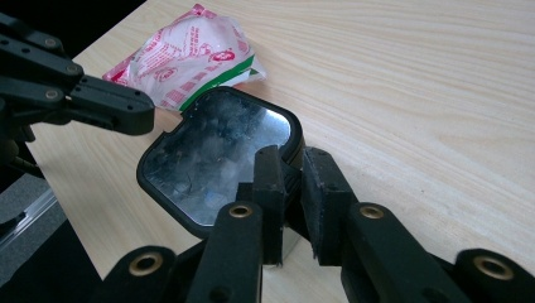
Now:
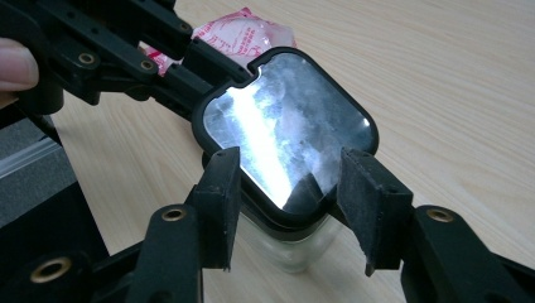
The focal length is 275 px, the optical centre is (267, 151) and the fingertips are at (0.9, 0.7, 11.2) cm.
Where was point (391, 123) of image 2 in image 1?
[357, 88]
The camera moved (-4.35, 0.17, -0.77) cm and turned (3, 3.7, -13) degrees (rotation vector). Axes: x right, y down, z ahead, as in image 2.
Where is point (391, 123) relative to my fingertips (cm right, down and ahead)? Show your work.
In image 1: (357, 88)
Lens distortion: small
With the camera's turn undone = (357, 88) rotated by (-3, -3.7, 13) degrees = (347, 123)
Shift in x = 347 - 391 = -44 px
Pixels from centre = 347 - 267 = 80 px
Depth = (focal length * move right - pixels from centre * move ahead) / shift = (275 * (-4.35) - 80 * (-0.77)) / (-44) = (-1196.25 - (-61.6)) / (-44) = -1134.65 / (-44) = 25.8 cm
Right of the camera = (x - centre x) * depth / focal length = (391 - 267) * 25.8 / 275 = 11.6 cm
Down from the camera = (y - centre y) * depth / focal length = (123 - 151) * 25.8 / 275 = -2.6 cm
Offset = (right, down, depth) - fingertips = (11.6, -2.6, 25.8) - (0.9, 0.7, 11.2) = (10.7, -3.3, 14.6) cm
Is that point where the fingertips would close? no
